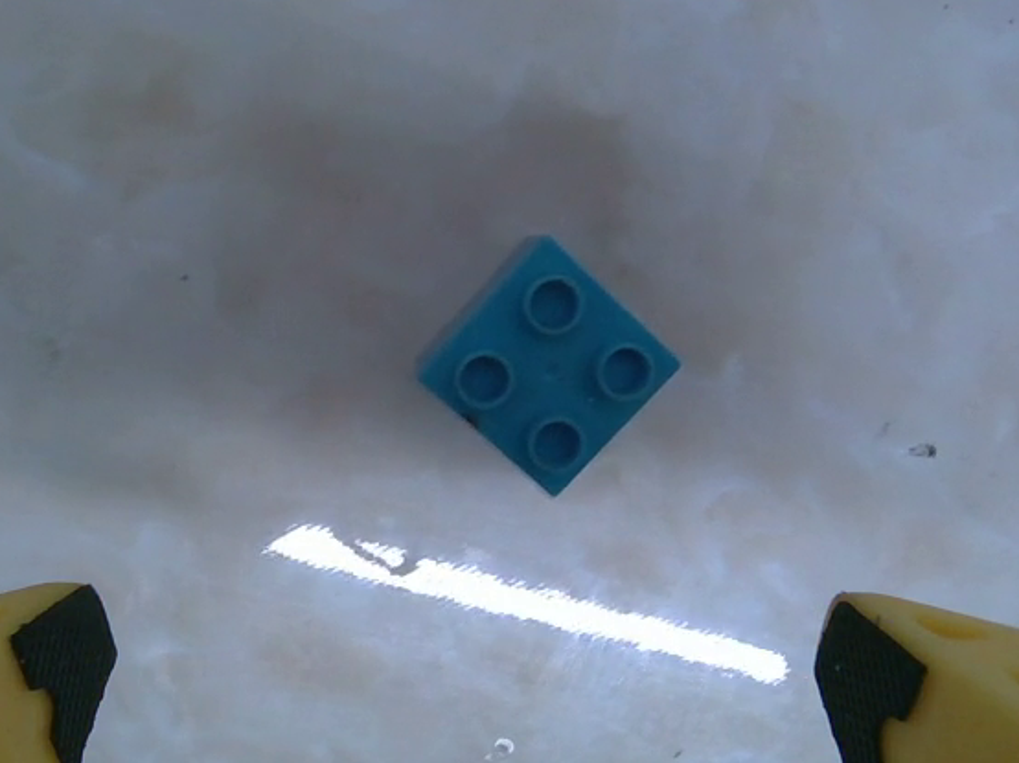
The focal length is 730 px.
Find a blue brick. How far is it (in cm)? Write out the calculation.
Location: (547, 364)
Endpoints: (475, 299), (616, 433)
Span in pixels = √((616 - 475)² + (433 - 299)²) = 195 px
Real span ≈ 3.2 cm
Depth = focal length × real span / span in pixels = 730 × 3.2 / 195 = 12.0 cm
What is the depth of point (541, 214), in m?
0.13
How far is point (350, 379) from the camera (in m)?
0.14
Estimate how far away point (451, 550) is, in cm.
14.3
